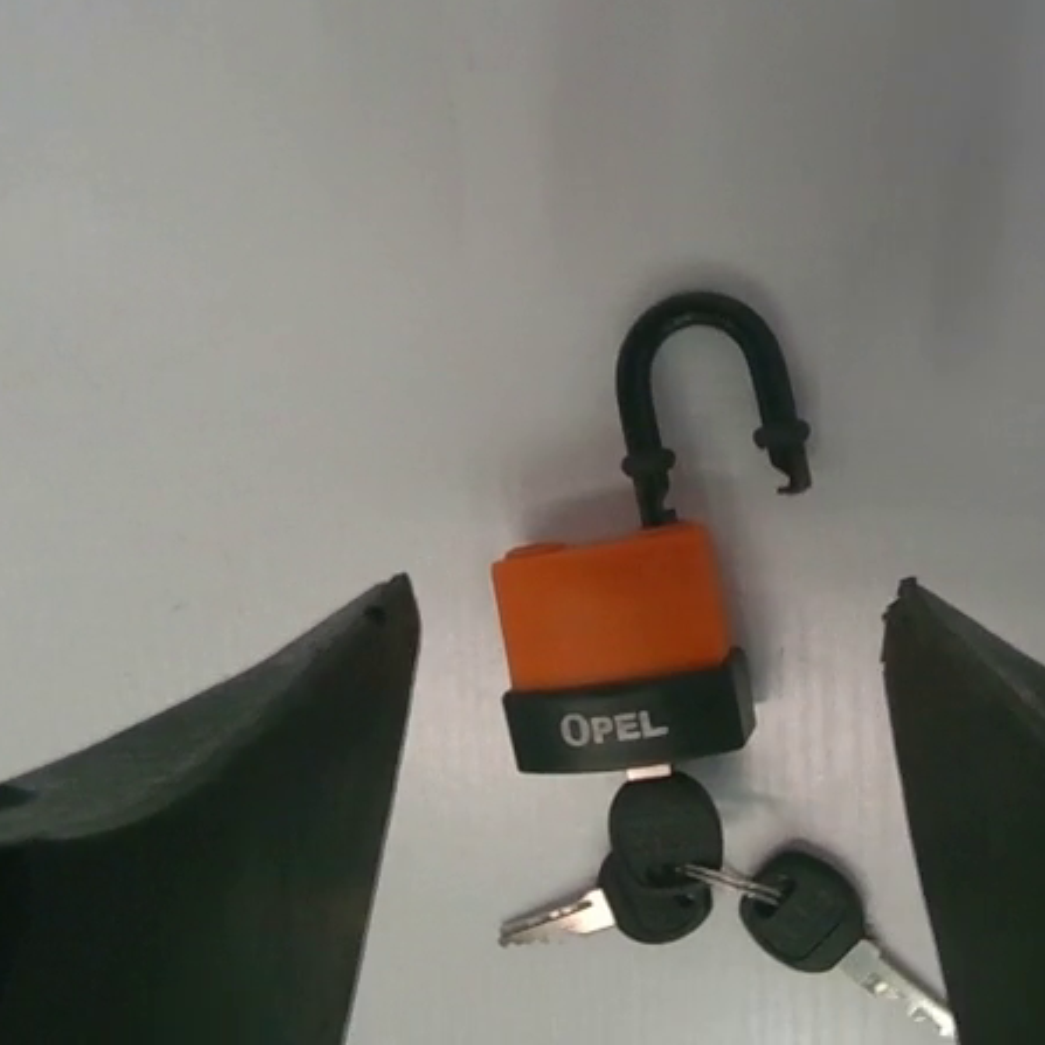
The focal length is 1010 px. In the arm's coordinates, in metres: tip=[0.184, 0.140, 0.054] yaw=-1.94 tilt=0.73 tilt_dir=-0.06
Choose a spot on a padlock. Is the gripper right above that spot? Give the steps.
Padlock: pixel (623, 625)
Spot straight below the gripper: (704, 540)
Gap right in the image ≈ -0.014 m
Gap up in the image ≈ -0.016 m
Image right, in the arm's axes = (cos(yaw), sin(yaw)) = (cos(-1.94), sin(-1.94)) = (-0.361, -0.933)
Image up, in the arm's axes = (-sin(yaw), cos(yaw)) = (0.933, -0.361)
Move = gap right × image right + gap up × image up = -0.014 × (-0.361, -0.933) + (-0.016) × (0.933, -0.361) = (-0.010, 0.019) m
Target = tip + move = (0.184, 0.140) + (-0.010, 0.019) = (0.174, 0.159) m
Length of the move = √((-0.010)² + 0.019²) = 0.021 m
Lined up (within 0.02 m)? 0.021 ≥ 0.02, so no
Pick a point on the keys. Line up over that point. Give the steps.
Keys: pixel (693, 894)
Spot straight below the gripper: (704, 540)
Gap right in the image ≈ -0.003 m
Gap up in the image ≈ -0.075 m
Image right, in the arm's axes = (cos(yaw), sin(yaw)) = (cos(-1.94), sin(-1.94)) = (-0.361, -0.933)
Image up, in the arm's axes = (-sin(yaw), cos(yaw)) = (0.933, -0.361)
Move = gap right × image right + gap up × image up = -0.003 × (-0.361, -0.933) + (-0.075) × (0.933, -0.361) = (-0.069, 0.030) m
Target = tip + move = (0.184, 0.140) + (-0.069, 0.030) = (0.115, 0.170) m
Length of the move = √((-0.069)² + 0.030²) = 0.075 m
Lined up before the move (within 0.02 m)? 0.075 ≥ 0.02, so no
